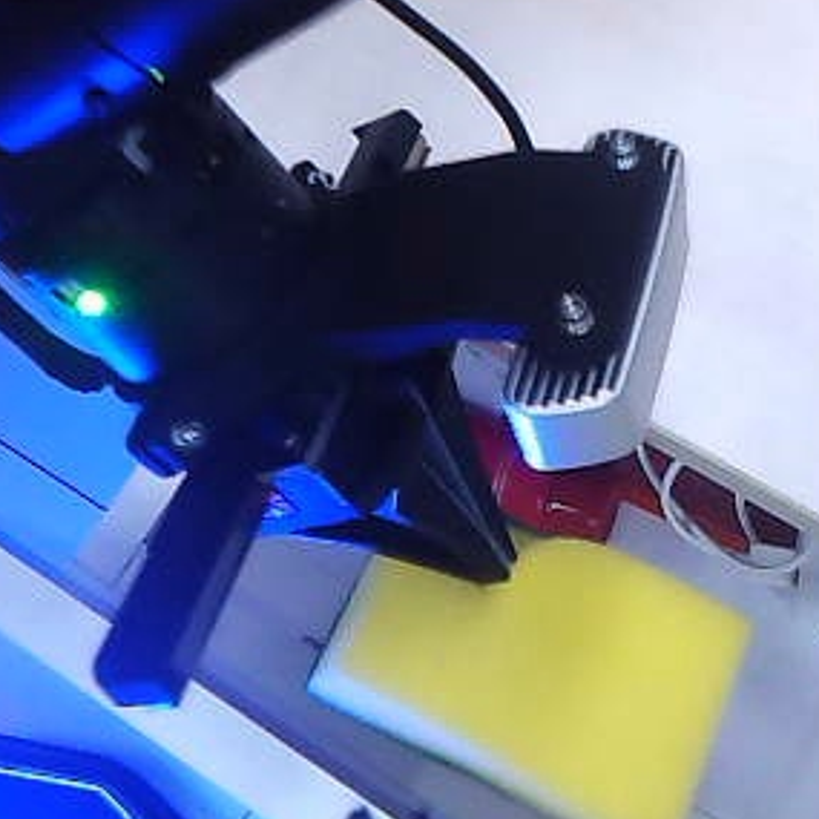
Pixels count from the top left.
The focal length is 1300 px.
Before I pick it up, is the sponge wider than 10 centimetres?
No

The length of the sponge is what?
11 centimetres

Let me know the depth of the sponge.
34 centimetres

